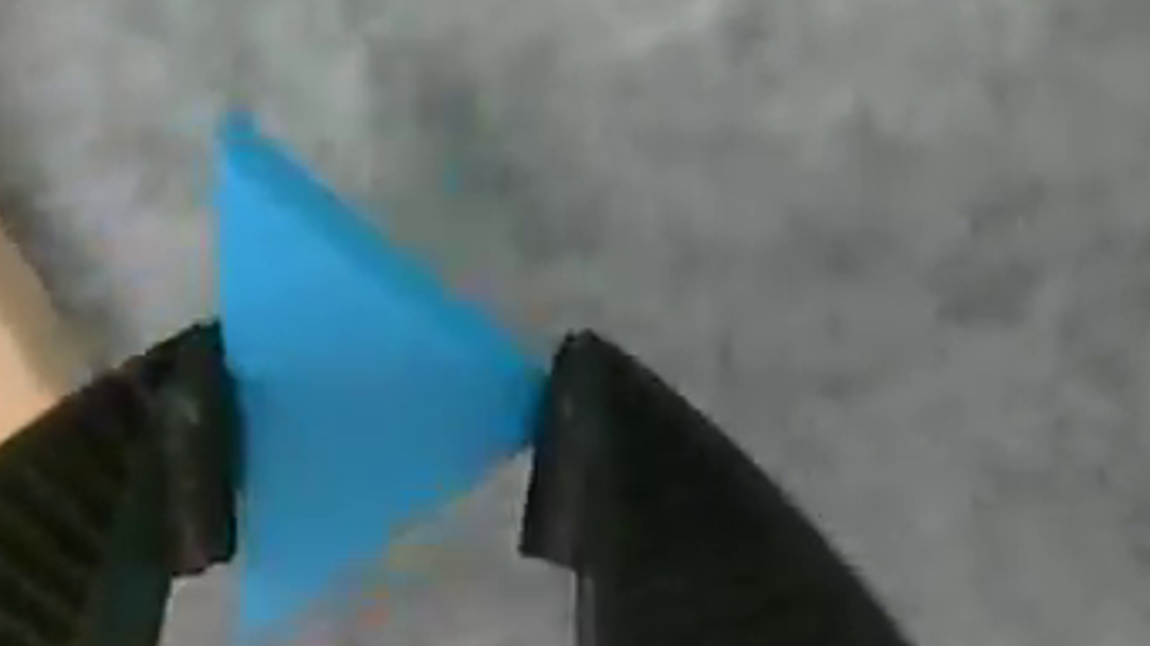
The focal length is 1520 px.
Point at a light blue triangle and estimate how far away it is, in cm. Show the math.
Position in the image: (329, 346)
Endpoints: (235, 379), (542, 355)
Size in the image = sqrt((542 - 235)**2 + (379 - 355)**2) = 308 px
Actual size ~ 2.6 cm
Depth = focal length * actual size / size in the image = 1520 * 2.6 / 308 = 12.8 cm
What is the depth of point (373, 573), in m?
0.150
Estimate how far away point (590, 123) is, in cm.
12.7
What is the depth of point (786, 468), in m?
0.143
